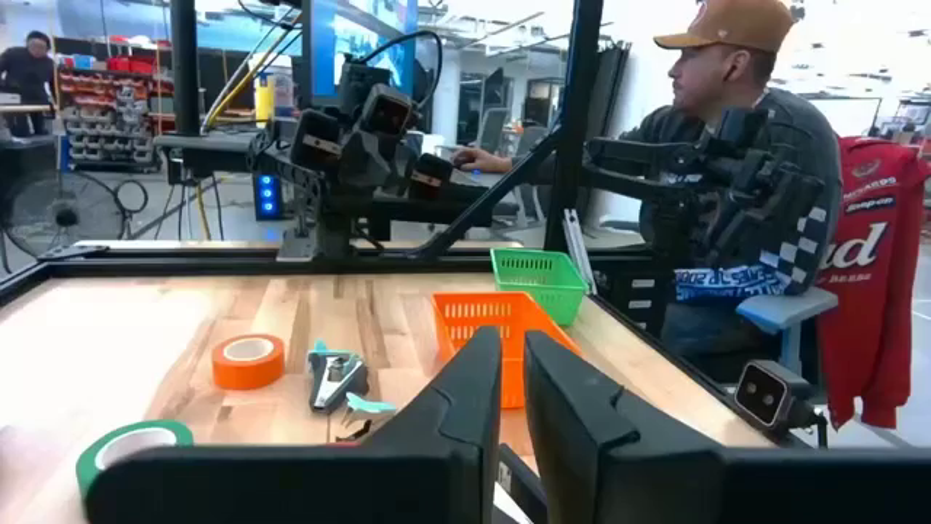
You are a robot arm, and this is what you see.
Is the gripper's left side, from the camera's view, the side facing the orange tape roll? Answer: yes
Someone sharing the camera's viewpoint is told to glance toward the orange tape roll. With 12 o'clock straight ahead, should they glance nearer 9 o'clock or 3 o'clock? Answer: 9 o'clock
